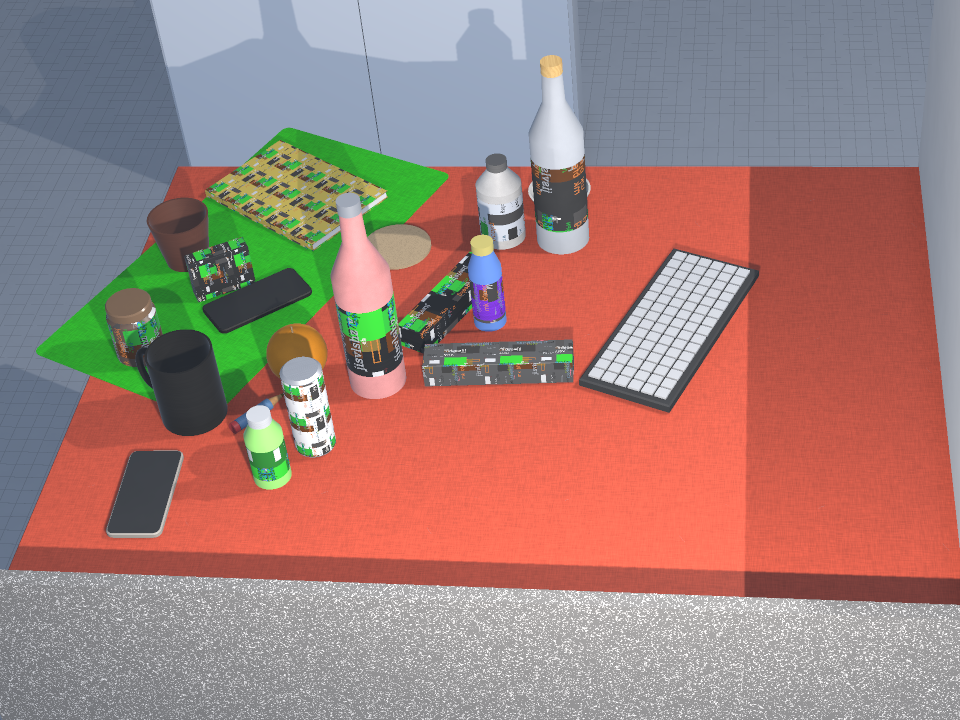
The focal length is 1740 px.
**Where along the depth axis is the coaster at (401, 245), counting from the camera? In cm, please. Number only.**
255

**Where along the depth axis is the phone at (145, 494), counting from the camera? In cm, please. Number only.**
221

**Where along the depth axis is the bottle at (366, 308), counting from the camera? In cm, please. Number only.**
221

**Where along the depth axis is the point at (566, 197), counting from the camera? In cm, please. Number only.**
244

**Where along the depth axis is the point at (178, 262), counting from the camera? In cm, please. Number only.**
254

